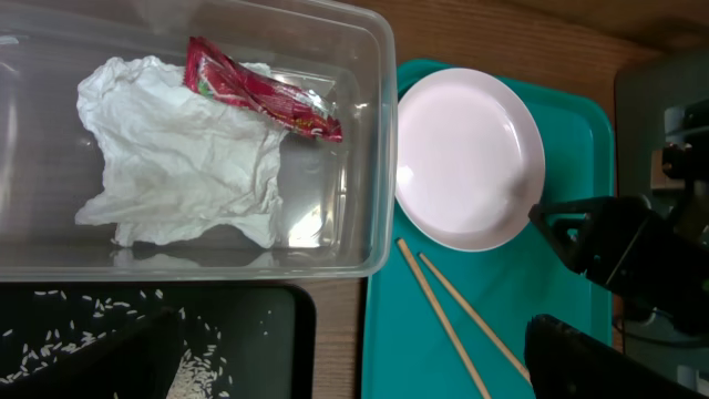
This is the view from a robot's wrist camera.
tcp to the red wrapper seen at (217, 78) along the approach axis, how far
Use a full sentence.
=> Along the gripper's pointing direction, the red wrapper lies ahead of the fingertips by 22.5cm.
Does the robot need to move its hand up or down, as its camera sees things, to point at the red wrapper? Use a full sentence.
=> Seen from the hand camera, aiming at the red wrapper calls for a shift up.
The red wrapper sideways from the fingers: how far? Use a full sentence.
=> The sideways correction needed to align the end effector with the red wrapper is 10.9cm left.
